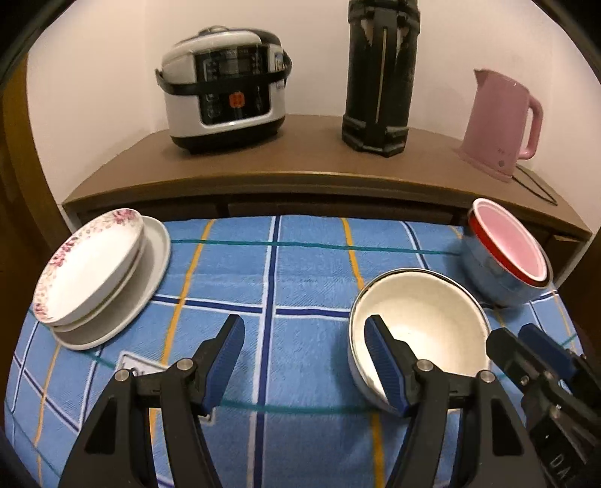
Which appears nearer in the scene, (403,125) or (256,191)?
(256,191)

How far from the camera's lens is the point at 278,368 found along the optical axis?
0.15 m

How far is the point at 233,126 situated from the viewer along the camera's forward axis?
11.04 inches

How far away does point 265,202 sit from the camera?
291 mm

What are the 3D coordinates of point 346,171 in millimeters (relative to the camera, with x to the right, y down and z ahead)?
(54, -107, 267)

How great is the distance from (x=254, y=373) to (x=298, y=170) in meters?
0.22

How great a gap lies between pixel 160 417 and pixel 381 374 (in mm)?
154

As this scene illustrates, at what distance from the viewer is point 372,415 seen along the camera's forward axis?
0.13 metres

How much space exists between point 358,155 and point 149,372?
0.36m

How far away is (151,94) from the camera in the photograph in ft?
1.46

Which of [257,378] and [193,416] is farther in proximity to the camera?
[257,378]

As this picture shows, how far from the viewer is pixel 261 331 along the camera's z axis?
171mm

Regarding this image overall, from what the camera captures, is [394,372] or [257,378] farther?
[257,378]

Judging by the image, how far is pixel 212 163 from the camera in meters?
0.29

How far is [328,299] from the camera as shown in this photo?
0.19 meters

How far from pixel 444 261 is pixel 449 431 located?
18.1cm

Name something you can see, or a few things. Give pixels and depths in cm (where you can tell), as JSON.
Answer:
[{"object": "pink kettle", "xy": [503, 120]}, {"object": "rice cooker", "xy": [225, 86], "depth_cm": 23.6}, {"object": "blue checked cloth", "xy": [301, 263], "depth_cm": 22.0}, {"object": "wooden sideboard", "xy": [301, 165], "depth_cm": 27.4}, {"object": "tall black flask", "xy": [379, 75], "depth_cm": 22.1}, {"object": "white enamel bowl", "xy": [425, 319], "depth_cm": 16.3}]

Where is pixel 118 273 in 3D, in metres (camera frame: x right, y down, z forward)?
(-0.159, 0.012, 0.152)
